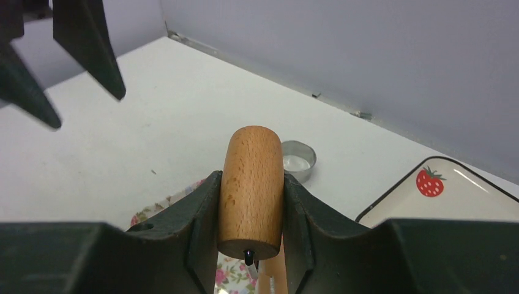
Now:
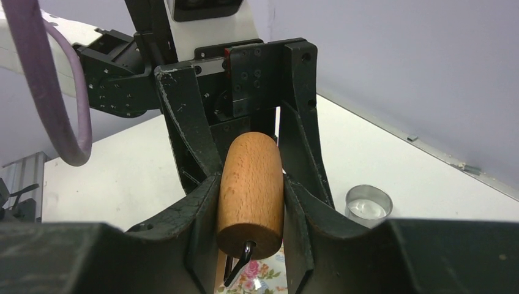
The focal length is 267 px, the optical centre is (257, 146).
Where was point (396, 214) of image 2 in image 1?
[319, 164]
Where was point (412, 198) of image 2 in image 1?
[328, 147]
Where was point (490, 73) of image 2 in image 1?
[375, 29]
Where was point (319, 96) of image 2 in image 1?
[226, 63]
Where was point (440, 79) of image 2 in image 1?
[337, 36]
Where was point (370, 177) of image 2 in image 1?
[289, 132]
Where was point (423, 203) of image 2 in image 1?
[337, 150]
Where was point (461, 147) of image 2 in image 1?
[356, 98]
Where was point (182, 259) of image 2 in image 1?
on the gripper
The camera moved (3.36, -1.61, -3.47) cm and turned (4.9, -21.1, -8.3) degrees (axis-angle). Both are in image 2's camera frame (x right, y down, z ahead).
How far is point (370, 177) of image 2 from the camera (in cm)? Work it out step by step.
Match in image 1: (289, 132)
Lens distortion: small
With the camera's turn undone = (289, 132) rotated by (-4.9, 21.1, 8.3) degrees = (398, 168)
Disparity in x = 398 - 370 = 28 px
Pixels from centre = 398 - 257 = 141 px
Depth = (focal length · move right - pixels from centre · move ahead) / disparity = (267 · 3.36 - 141 · (-3.47)) / 28 = (897.12 - (-489.27)) / 28 = 1386.39 / 28 = 49.5 cm
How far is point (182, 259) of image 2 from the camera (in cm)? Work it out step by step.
Match in image 1: it moves with the camera, so can't triangulate
Estimated depth ≈ 6.8 cm
